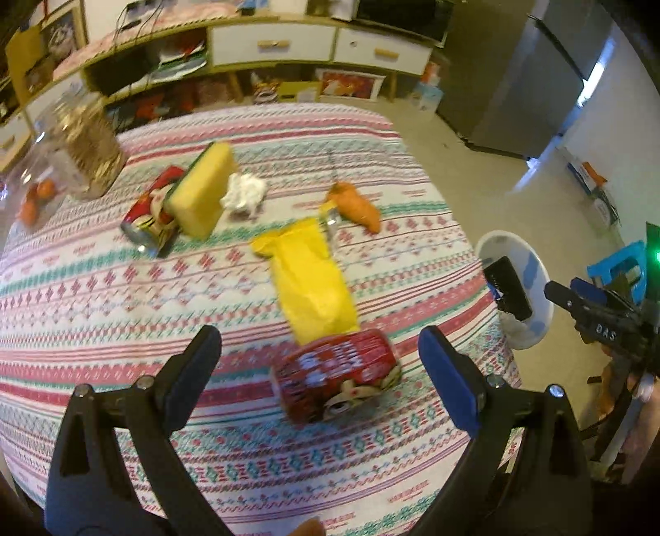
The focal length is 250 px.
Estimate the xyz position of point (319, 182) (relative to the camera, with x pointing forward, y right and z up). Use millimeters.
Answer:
(291, 1, 92)

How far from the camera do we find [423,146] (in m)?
0.93

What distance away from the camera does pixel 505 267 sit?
0.35m

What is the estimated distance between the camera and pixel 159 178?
0.21 m

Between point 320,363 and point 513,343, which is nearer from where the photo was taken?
point 320,363

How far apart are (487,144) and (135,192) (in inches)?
56.68

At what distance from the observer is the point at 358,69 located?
0.90 m

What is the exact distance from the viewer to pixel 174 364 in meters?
0.08

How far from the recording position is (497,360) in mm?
208

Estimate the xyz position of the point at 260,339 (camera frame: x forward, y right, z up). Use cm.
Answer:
(19.9, -4.8, -6.6)

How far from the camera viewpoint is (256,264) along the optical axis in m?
0.23

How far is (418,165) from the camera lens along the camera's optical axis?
35.0 cm

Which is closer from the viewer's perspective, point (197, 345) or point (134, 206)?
point (197, 345)

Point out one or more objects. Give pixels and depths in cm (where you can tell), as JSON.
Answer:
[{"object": "red can", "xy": [338, 375], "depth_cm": 14.8}, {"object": "clear jar", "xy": [88, 144]}, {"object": "yellow sponge", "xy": [202, 188], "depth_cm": 19.7}, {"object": "striped patterned cloth", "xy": [124, 297], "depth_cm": 18.8}, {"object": "yellow bag", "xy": [309, 280], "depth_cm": 20.7}, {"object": "orange toy", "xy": [355, 203], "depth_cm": 25.2}]

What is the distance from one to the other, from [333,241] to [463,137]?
1218 millimetres

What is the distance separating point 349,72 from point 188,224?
3.598 ft

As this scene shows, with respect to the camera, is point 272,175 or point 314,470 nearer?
point 314,470

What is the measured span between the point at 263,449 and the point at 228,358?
0.267 feet
